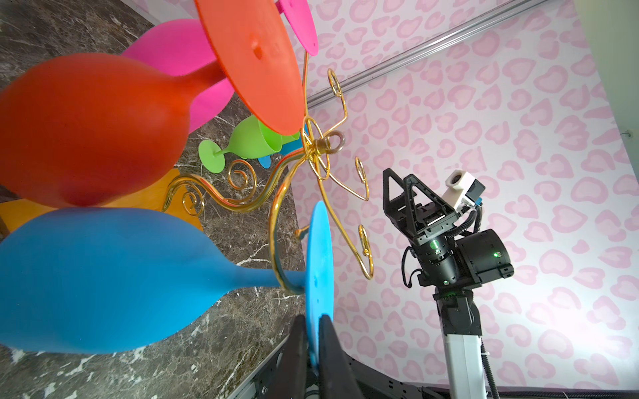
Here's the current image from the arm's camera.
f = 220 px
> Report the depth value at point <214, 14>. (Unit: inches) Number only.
3.0
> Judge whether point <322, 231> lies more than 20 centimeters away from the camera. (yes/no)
no
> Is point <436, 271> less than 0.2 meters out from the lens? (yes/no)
no
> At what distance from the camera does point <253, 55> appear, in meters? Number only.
0.092
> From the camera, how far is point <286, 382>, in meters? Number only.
0.061
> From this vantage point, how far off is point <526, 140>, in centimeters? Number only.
65.9
